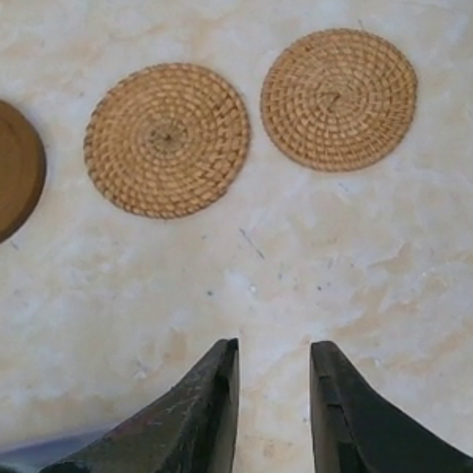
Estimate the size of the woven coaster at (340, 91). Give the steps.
Physical size ≈ 9.7 cm
Edge pixels: (261, 99), (415, 99)
Size in pixels = 415 - 261 = 154 px
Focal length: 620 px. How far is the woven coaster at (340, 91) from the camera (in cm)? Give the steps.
Distance = focal length * physical size / size in pixels = 620 * 9.7 / 154 = 39.1 cm
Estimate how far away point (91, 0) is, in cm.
42.8
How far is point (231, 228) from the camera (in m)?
0.378
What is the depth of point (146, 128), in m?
0.395
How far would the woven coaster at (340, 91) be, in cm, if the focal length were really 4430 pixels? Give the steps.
Distance = focal length * physical size / size in pixels = 4430 * 9.7 / 154 = 279.0 cm
